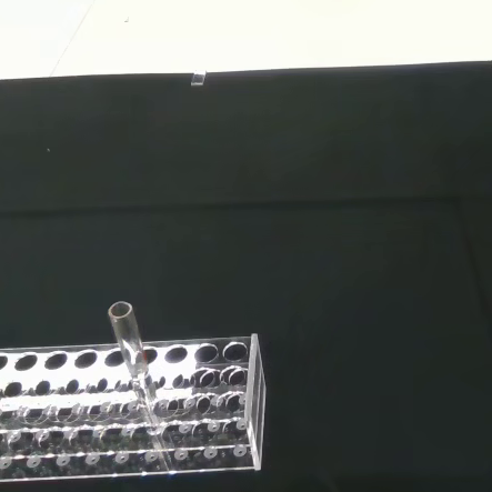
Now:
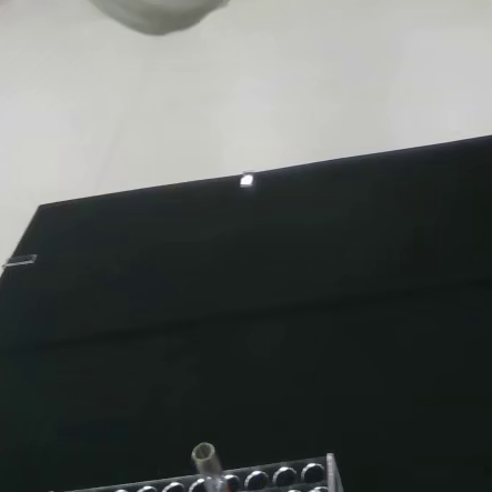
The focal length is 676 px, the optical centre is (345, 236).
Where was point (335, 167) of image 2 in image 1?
[292, 75]
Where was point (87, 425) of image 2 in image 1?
[1, 297]
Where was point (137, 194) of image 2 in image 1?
[78, 80]
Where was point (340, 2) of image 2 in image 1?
out of view
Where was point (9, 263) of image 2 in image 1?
out of view
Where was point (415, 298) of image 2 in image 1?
[360, 207]
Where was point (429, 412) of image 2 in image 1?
[360, 312]
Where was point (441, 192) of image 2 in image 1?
[397, 111]
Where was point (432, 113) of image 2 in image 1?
[397, 57]
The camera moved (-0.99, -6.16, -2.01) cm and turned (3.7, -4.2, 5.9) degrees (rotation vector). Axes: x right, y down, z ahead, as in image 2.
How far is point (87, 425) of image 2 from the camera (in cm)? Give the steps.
In image 1: (1, 297)
Lens distortion: too large to triangulate
Estimated depth: about 72.3 cm
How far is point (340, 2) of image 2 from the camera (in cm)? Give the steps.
In image 1: out of view, so can't triangulate
Estimated depth: about 364.1 cm
